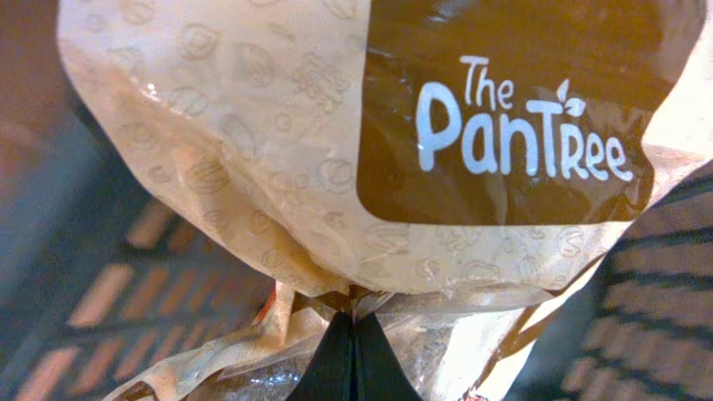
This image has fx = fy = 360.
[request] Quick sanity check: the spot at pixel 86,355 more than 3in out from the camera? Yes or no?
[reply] Yes
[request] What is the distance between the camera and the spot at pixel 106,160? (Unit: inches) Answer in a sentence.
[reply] The depth of the spot at pixel 106,160 is 4.6in.
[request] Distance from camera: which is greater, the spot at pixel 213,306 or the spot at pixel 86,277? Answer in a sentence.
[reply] Measured from the camera, the farther of the spot at pixel 213,306 and the spot at pixel 86,277 is the spot at pixel 213,306.
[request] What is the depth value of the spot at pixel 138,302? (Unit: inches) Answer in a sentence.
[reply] The distance from the camera to the spot at pixel 138,302 comes out to 6.5in.
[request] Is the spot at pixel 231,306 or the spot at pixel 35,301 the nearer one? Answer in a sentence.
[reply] Depth-wise, of the spot at pixel 231,306 and the spot at pixel 35,301, the nearer is the spot at pixel 35,301.
